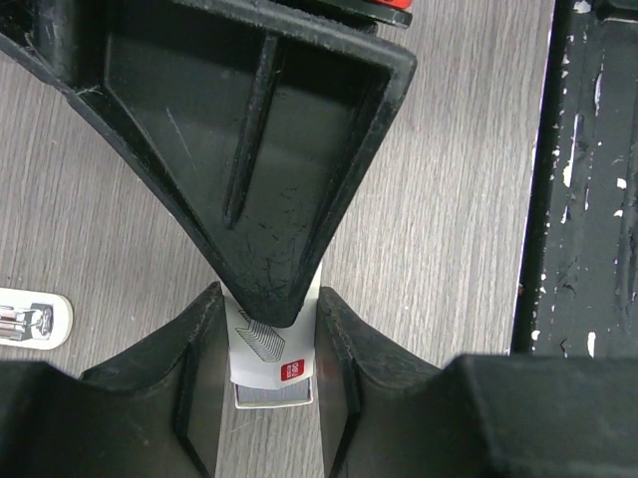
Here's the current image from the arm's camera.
Question: Pixel (551, 335) vs pixel (151, 102), which is nearer the lens?
Answer: pixel (151, 102)

Question: Pixel (127, 155) vs pixel (439, 249), which is nearer the lens?
Answer: pixel (127, 155)

Question: Pixel (401, 263) vs pixel (485, 378), which is nearer the lens?
Answer: pixel (485, 378)

Question: Could you estimate how far pixel (290, 87) is from the camera, in mm? A rough figure will do.
Answer: ~84 millimeters

